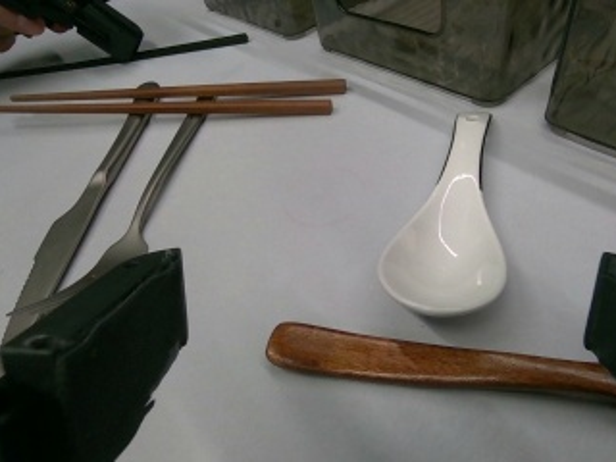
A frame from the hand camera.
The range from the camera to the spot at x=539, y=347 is 13 centimeters.
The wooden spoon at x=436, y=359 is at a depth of 13 centimeters.
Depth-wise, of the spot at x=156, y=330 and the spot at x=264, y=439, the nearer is the spot at x=156, y=330.
